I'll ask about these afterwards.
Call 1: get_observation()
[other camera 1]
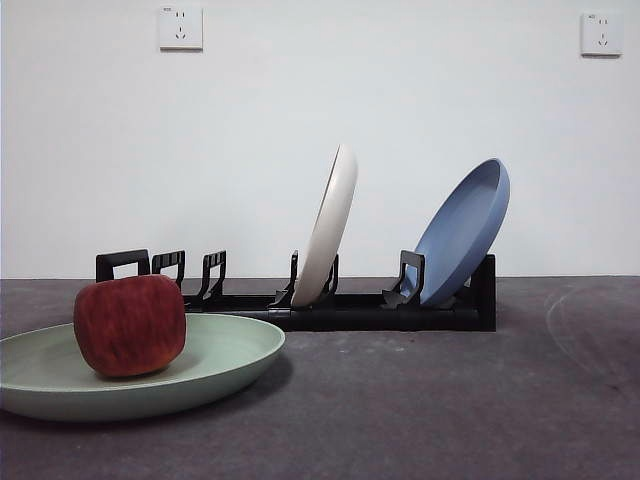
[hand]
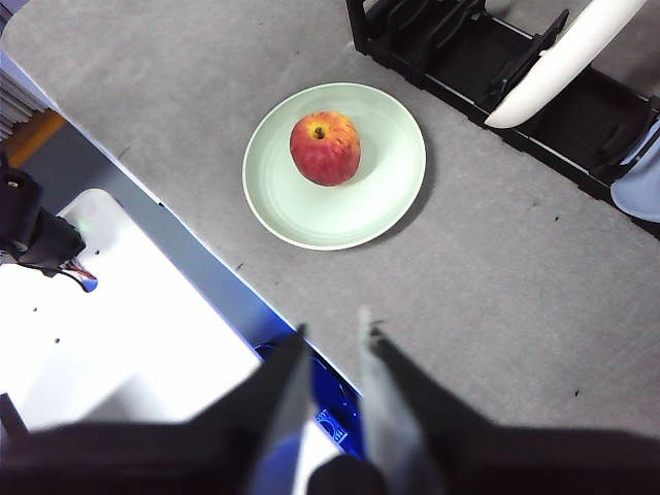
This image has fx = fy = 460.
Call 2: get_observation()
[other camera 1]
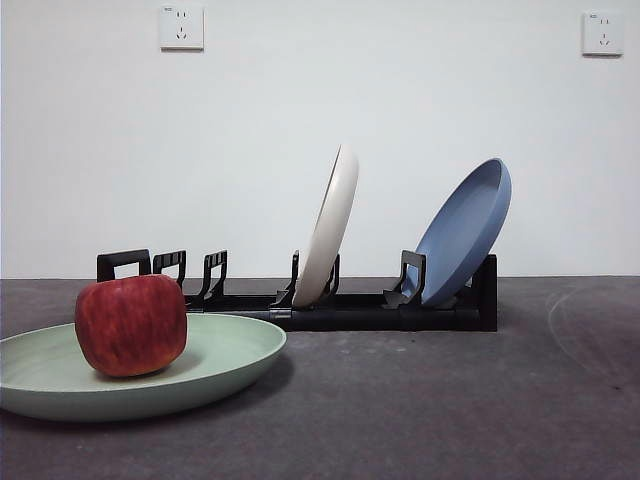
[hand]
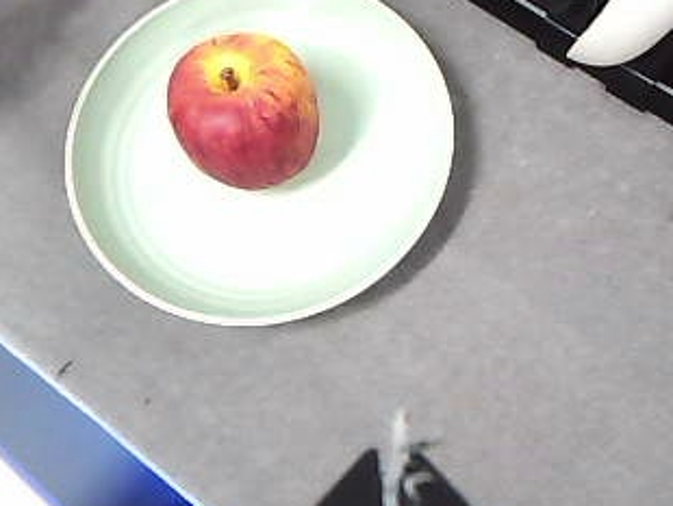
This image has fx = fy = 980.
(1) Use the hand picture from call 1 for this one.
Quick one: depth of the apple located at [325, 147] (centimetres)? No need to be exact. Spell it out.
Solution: Forty-five centimetres
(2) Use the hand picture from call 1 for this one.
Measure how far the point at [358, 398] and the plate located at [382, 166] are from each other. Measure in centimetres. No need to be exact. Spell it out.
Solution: Twenty-four centimetres
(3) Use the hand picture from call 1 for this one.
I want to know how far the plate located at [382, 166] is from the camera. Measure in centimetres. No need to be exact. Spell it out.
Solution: Fifty centimetres
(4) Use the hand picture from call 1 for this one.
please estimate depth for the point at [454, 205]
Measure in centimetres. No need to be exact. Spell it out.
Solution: Forty-eight centimetres
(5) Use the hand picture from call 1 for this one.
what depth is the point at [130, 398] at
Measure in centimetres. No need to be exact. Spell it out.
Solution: Forty-eight centimetres
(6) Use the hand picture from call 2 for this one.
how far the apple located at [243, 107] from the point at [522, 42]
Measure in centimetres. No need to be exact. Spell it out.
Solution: Sixteen centimetres
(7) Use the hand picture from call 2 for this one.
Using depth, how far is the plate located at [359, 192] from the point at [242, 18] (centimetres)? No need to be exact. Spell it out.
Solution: Twelve centimetres
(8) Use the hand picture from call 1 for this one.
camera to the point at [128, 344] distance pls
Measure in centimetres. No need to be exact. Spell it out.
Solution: Forty-nine centimetres
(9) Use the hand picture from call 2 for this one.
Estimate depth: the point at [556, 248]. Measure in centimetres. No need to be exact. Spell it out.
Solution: Forty-eight centimetres
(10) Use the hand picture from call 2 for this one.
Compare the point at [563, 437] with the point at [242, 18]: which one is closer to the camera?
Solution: The point at [563, 437]
